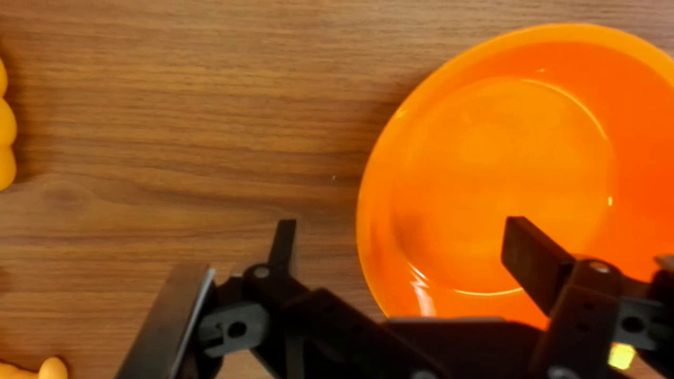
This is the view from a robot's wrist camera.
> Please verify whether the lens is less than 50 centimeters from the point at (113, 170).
Yes
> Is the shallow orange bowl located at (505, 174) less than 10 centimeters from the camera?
No
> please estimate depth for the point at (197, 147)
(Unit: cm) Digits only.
20.2
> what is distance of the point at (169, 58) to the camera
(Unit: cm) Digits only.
18.9
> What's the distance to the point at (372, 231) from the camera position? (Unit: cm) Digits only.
18.9
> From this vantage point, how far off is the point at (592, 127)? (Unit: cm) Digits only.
20.9
